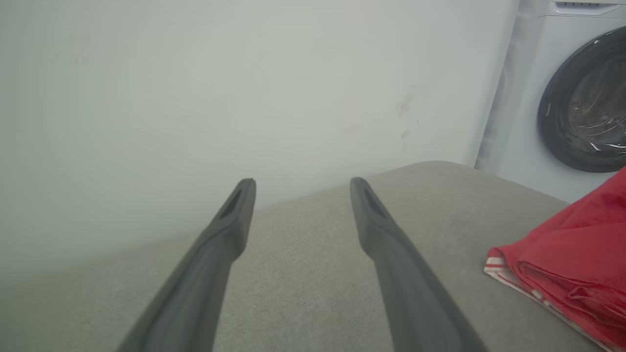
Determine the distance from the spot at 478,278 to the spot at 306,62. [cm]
49.1 cm
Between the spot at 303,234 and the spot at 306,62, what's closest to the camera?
the spot at 303,234
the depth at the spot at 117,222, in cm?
44.2 cm
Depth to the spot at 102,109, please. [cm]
38.5 cm
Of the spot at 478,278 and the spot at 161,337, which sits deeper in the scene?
the spot at 478,278
